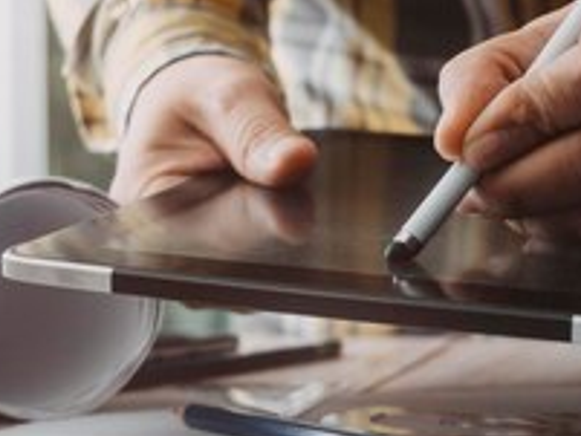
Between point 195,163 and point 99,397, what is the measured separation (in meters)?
0.16

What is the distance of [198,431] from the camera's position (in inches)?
28.2

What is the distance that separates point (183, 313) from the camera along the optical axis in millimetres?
2114

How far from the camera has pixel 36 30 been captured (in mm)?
2225

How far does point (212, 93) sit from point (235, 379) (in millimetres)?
147

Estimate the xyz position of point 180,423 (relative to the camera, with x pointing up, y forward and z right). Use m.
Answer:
(-0.08, 0.74, -0.04)

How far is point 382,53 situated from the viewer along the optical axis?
1268 mm

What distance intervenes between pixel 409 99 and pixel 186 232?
55cm

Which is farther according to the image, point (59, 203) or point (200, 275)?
point (59, 203)

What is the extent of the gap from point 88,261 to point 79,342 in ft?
0.50

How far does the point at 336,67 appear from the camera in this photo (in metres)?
1.29

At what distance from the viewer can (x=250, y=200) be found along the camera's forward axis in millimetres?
800

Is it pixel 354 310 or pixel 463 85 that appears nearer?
pixel 354 310

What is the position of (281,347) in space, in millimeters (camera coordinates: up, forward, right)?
(-70, 966, -4)

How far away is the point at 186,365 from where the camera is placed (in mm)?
902

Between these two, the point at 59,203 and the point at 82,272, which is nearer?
the point at 82,272

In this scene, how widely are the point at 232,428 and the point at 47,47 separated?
5.23 ft

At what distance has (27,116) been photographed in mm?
2219

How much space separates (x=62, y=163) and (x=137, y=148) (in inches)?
51.9

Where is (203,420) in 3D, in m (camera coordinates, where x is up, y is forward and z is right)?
(-0.08, 0.71, -0.03)

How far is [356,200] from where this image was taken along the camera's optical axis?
0.79m
